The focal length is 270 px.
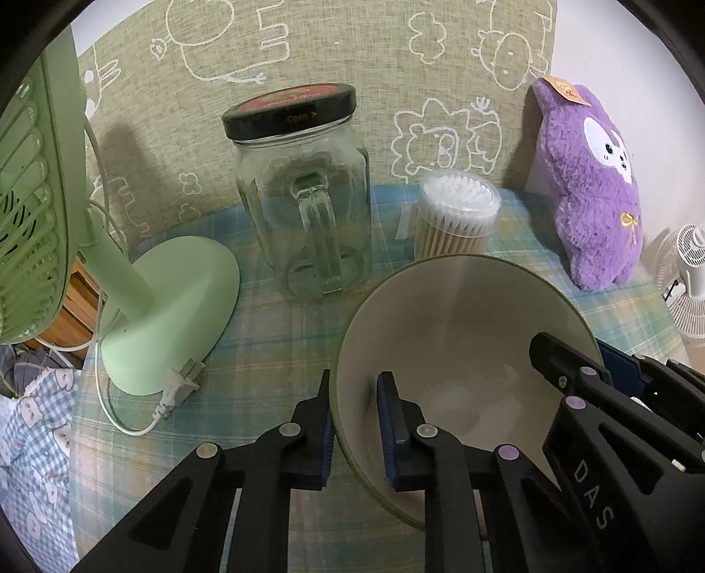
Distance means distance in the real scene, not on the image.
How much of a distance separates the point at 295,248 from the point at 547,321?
5.61 inches

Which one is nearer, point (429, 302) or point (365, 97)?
point (429, 302)

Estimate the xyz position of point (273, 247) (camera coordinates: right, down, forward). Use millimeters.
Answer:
(-48, -35, 150)

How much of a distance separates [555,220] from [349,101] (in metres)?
0.214

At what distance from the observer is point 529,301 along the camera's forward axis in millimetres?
121

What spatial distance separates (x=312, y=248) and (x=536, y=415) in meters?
0.159

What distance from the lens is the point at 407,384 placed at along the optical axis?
14.1 centimetres

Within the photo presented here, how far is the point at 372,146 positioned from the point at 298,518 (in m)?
0.304

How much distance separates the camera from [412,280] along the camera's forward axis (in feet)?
0.418

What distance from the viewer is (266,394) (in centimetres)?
16.3

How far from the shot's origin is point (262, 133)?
97 millimetres

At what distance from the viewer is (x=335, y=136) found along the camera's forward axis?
0.363 feet

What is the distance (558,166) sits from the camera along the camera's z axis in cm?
16.7

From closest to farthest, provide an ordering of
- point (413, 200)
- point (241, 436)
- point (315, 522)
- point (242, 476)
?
point (242, 476)
point (315, 522)
point (241, 436)
point (413, 200)

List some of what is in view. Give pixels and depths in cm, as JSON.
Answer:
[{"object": "bowl", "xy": [463, 318], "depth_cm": 14.3}, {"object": "jar", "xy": [304, 212], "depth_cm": 12.0}]

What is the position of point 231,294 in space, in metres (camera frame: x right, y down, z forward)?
(-0.101, -0.010, 0.204)

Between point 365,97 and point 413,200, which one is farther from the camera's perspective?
point 413,200

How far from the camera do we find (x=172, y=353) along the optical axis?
0.163 meters
